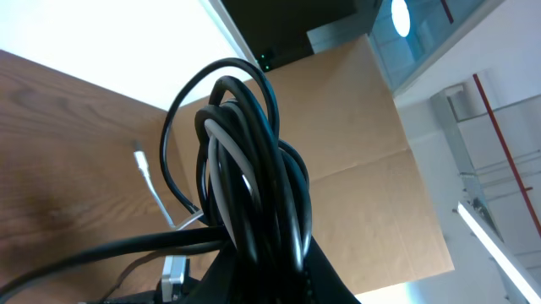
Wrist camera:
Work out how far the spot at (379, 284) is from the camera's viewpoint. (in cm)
Close to 85.9 centimeters.
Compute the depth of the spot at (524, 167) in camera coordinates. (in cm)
Its depth is about 230.9 centimeters.
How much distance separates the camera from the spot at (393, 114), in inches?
It's about 34.6 inches away.
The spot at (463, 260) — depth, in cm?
The depth is 278.6 centimeters.
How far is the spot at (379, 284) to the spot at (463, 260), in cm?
My estimate is 261.5 centimeters.
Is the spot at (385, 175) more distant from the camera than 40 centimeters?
Yes.
